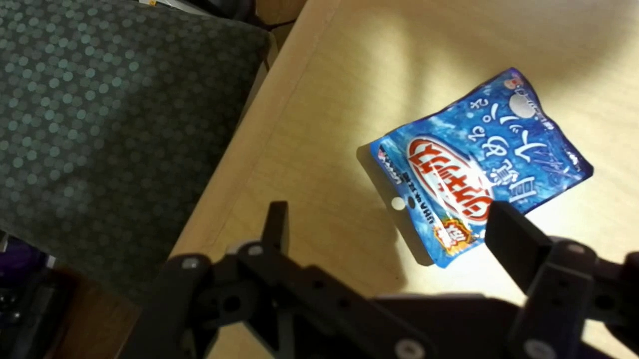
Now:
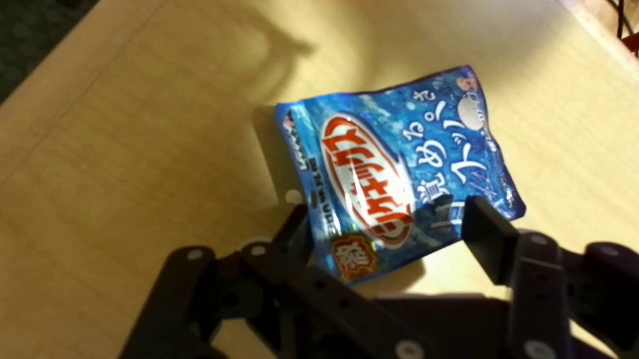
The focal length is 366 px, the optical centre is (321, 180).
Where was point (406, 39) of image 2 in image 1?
[474, 53]
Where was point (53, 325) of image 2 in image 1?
hidden
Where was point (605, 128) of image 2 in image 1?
out of view
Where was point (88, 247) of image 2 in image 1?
hidden
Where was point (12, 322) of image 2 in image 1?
hidden
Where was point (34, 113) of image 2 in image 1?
[242, 158]
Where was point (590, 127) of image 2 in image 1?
out of view
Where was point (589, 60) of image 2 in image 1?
out of view
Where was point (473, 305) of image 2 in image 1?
on the gripper
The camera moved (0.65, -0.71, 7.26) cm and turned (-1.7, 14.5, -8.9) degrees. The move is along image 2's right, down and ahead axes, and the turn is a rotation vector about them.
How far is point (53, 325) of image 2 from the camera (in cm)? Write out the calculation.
Match in image 1: hidden, so can't triangulate
Depth by eye ≈ 13.8 cm
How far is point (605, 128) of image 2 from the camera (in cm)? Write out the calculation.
Match in image 1: out of view, so can't triangulate
Depth by eye ≈ 22.1 cm
